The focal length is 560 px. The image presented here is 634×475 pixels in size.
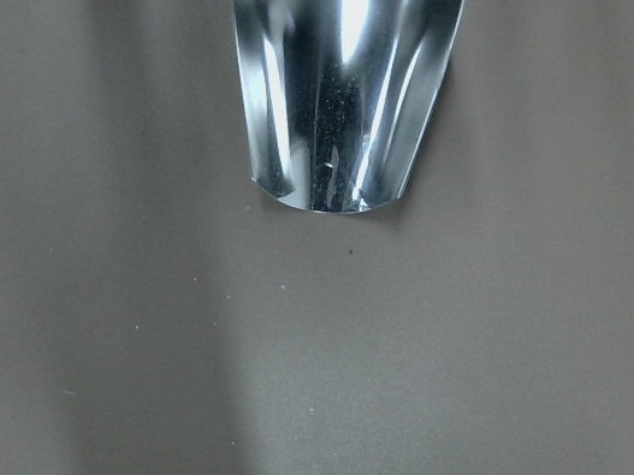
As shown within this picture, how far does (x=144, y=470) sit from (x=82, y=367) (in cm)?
6.1

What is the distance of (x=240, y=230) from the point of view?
0.27m

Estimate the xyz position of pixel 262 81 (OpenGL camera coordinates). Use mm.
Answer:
(-25, 72, -252)

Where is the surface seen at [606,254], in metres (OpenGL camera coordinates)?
(0.144, -0.008, -0.279)

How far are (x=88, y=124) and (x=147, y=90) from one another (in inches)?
1.30

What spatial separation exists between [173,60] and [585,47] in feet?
0.65

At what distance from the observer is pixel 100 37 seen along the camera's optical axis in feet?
0.86

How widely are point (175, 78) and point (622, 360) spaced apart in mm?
263

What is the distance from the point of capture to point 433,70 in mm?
250

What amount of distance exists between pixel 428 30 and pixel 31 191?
0.20 metres

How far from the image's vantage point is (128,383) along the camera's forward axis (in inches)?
10.95

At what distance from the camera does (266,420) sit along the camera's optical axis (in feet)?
0.92

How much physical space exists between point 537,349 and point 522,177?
8.7 cm

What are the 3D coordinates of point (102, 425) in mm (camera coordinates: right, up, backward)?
(-107, -94, -280)

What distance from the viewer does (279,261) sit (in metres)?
0.28

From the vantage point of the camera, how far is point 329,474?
285 millimetres

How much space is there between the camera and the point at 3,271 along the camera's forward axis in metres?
0.27

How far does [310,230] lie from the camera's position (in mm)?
274
